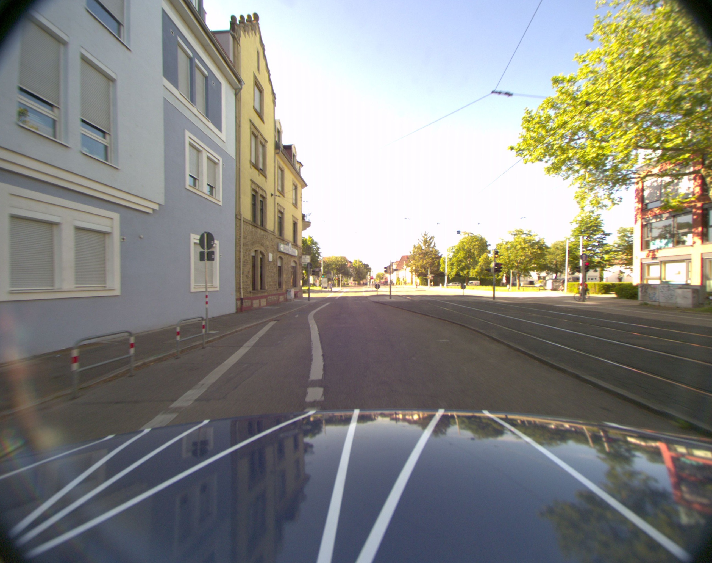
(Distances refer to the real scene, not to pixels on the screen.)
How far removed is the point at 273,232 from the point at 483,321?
14.3 metres

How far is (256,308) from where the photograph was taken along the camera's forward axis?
49.0 ft

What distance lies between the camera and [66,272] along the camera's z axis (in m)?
5.82

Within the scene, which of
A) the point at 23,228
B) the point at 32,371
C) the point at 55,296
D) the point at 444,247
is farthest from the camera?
the point at 444,247

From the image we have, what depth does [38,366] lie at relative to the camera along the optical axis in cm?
514

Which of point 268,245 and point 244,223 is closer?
point 244,223

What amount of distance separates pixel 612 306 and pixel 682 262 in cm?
677

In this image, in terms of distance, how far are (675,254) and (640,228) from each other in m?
3.32

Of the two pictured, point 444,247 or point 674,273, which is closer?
point 674,273

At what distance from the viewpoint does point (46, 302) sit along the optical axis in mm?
5439

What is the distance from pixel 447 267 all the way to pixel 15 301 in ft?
195

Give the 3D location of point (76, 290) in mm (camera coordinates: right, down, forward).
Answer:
(-6891, 159, 6125)

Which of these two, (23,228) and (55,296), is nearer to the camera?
(23,228)

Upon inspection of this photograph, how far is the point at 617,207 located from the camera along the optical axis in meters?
18.9

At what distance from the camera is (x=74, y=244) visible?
6088 millimetres

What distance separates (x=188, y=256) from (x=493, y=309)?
14766 millimetres

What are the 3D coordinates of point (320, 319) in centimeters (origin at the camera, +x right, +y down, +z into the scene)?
(-171, 163, 1152)

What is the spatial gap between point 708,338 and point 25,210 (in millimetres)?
16631

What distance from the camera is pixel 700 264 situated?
1644 cm

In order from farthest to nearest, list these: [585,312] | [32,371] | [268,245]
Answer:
[268,245] → [585,312] → [32,371]

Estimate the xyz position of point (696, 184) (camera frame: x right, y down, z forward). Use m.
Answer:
(22.52, -6.61, 16.62)

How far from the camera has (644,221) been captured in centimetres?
1992

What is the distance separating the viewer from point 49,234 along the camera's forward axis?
561 cm
